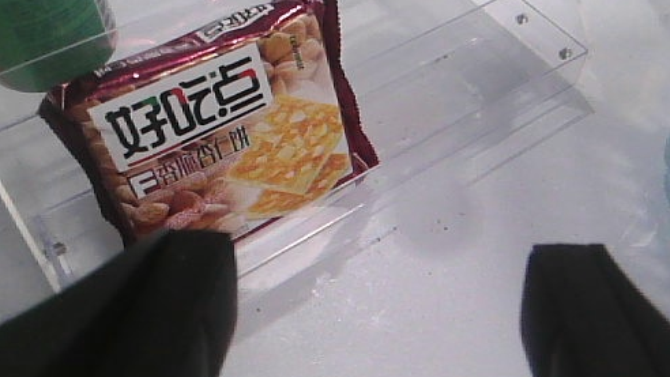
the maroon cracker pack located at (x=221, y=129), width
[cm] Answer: 13.5cm.
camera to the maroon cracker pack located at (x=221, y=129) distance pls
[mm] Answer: 326mm.
